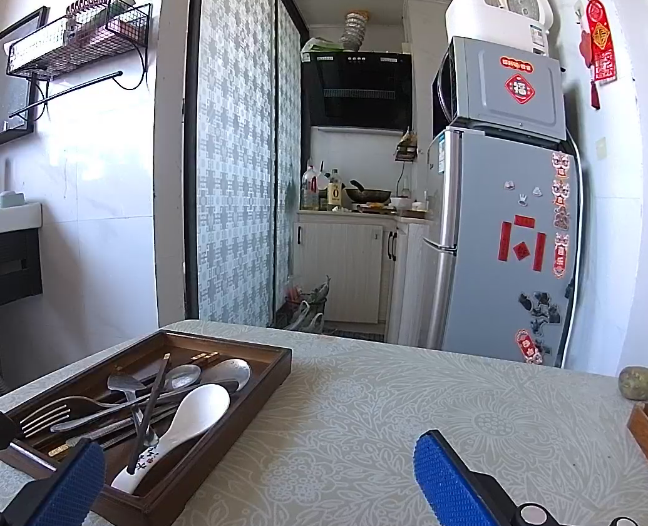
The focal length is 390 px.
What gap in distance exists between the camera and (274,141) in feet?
6.122

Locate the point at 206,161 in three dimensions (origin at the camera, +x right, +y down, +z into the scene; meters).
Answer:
(-0.351, -0.325, 1.132)

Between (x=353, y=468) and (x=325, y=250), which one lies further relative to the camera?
(x=325, y=250)

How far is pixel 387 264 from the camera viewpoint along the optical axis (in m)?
2.268

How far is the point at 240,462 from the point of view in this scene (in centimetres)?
25.3

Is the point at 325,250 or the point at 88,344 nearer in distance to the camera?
the point at 88,344

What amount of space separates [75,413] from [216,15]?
4.327 feet

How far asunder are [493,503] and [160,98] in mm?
914

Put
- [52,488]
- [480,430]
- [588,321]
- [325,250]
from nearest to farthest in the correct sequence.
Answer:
[52,488]
[480,430]
[588,321]
[325,250]

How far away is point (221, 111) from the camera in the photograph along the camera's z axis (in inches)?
47.61

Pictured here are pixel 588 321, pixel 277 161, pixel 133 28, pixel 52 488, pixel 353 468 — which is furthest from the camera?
pixel 277 161

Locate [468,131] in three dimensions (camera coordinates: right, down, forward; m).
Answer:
(0.371, -0.340, 0.887)

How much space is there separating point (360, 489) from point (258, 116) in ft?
5.342

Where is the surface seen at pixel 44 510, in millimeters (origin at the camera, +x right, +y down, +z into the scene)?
(-58, 51, 52)

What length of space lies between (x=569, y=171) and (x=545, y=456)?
0.845 meters

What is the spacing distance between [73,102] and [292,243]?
1.635 meters

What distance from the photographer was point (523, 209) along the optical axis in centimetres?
88.8

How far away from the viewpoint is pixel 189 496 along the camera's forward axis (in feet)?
0.663

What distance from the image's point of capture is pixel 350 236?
2283mm

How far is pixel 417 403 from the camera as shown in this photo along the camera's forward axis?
37.1 centimetres

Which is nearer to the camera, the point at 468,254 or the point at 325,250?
the point at 468,254

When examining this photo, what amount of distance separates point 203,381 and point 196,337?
0.365 ft

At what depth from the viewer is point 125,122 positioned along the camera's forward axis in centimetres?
75.6
